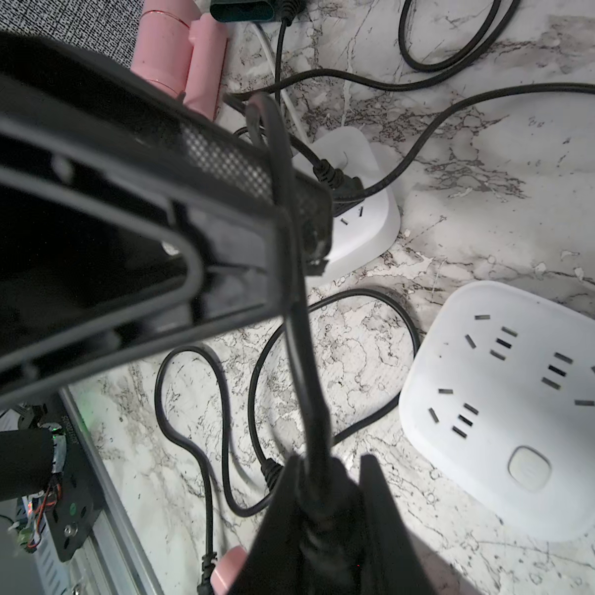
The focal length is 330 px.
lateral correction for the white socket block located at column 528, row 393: Right.
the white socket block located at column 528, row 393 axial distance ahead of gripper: 6.2 centimeters.
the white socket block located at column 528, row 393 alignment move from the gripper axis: 9.3 centimeters to the right; 2.7 centimeters down.
